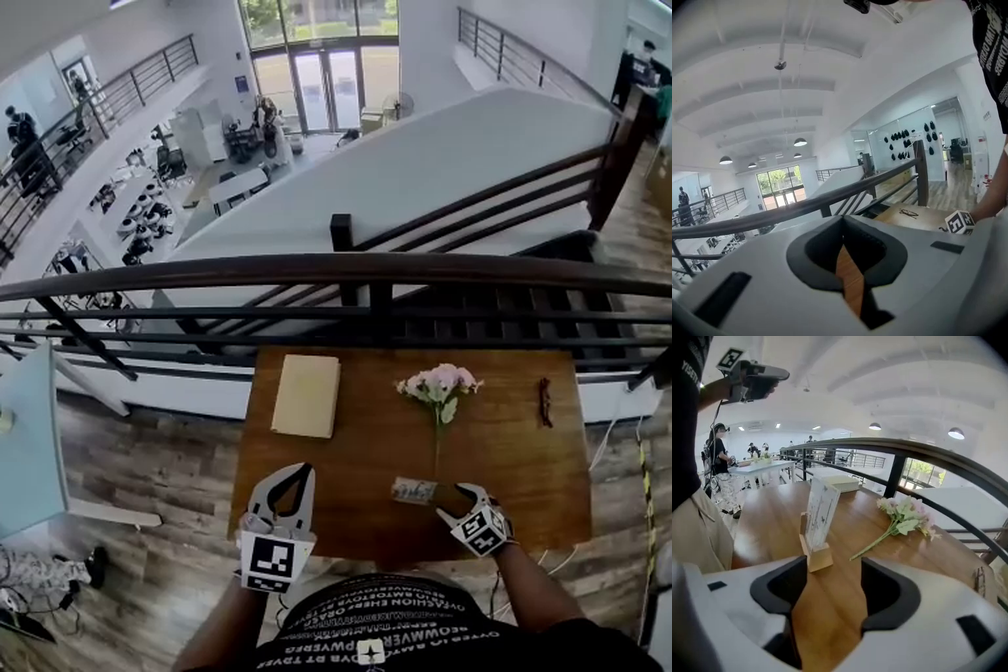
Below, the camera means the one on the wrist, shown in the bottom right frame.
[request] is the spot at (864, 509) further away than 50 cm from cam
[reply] No
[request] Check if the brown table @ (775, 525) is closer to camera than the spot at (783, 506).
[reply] Yes
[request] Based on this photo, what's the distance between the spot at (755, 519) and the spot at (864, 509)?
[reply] About 35.7 cm
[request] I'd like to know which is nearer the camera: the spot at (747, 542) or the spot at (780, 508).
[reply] The spot at (747, 542)
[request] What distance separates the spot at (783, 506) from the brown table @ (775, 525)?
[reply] About 10.4 cm
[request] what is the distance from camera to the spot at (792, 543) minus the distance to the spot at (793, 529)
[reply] About -3.5 cm
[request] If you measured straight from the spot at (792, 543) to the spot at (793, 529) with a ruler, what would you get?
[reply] About 4.2 cm
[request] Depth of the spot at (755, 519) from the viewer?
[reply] About 23.8 cm
